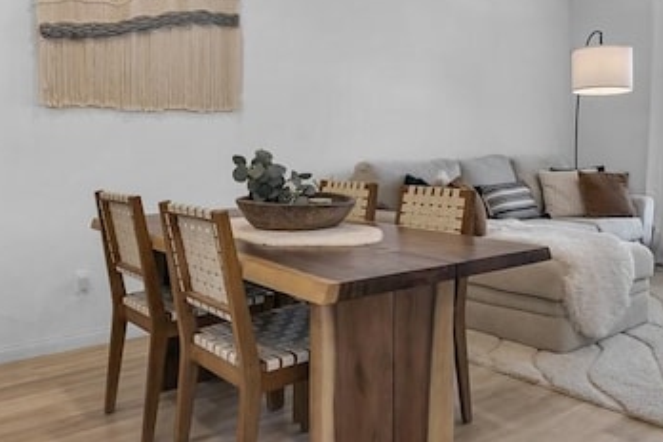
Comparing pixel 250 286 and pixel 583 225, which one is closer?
pixel 250 286

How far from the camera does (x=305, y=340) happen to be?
208 centimetres

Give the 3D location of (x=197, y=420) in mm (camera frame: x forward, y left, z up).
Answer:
(2660, 518, -763)

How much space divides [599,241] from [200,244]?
2332 millimetres

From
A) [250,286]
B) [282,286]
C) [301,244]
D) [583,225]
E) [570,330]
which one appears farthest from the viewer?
[583,225]

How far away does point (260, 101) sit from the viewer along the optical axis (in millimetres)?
4116

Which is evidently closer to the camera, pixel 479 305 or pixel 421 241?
pixel 421 241

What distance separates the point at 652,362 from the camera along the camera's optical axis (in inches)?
125

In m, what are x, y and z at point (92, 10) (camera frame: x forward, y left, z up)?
(3.41, 1.27, 1.12)

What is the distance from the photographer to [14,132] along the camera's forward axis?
3283 millimetres

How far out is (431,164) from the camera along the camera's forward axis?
4.88 m

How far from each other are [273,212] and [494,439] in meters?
1.16

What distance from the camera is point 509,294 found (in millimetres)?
3564

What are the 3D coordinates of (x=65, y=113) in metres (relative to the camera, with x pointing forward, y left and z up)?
(3.42, 1.38, 0.57)

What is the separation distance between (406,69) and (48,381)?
10.7 ft

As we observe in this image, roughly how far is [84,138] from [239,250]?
5.94 feet

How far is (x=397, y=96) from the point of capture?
493cm

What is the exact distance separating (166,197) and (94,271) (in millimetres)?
562

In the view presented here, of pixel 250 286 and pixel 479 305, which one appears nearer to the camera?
pixel 250 286

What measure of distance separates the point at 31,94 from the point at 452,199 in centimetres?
218

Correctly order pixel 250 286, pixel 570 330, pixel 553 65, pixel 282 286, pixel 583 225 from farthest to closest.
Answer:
pixel 553 65, pixel 583 225, pixel 570 330, pixel 250 286, pixel 282 286

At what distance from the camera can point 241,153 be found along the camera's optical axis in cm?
404

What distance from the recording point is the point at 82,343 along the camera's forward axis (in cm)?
359
